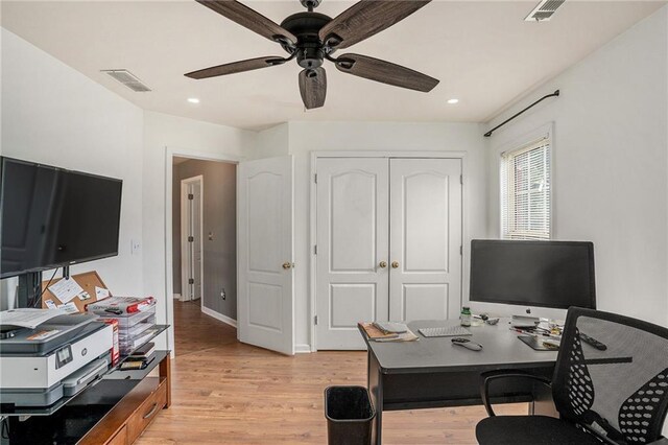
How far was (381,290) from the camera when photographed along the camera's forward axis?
354 cm

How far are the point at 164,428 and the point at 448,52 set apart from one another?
10.1 feet

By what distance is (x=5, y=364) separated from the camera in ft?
4.33

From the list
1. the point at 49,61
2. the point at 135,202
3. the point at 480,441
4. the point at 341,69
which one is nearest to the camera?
the point at 480,441

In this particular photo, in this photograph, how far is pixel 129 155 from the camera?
293 cm

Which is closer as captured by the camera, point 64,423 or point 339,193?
point 64,423

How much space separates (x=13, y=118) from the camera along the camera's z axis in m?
1.86

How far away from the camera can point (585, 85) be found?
2176mm

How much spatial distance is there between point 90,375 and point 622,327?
2359mm

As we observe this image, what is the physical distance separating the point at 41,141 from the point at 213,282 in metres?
3.27

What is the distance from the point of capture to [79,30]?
1819mm

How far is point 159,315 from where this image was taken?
126 inches

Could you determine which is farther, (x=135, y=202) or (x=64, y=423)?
(x=135, y=202)

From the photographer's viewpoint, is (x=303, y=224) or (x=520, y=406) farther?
(x=303, y=224)

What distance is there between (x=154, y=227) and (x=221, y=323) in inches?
76.4

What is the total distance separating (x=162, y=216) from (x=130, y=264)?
550 mm

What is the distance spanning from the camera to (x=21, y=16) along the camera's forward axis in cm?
169

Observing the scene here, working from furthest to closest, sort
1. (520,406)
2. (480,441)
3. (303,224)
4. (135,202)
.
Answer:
(303,224), (135,202), (520,406), (480,441)

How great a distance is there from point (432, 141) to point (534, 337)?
2.32m

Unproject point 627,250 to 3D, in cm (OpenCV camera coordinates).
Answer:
(168, 16, 187)

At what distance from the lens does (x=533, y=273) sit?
1.99 meters

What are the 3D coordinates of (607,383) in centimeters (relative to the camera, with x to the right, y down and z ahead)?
(113, 67, 135)

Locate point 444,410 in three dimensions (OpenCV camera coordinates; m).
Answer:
(0.82, 1.39, 2.42)
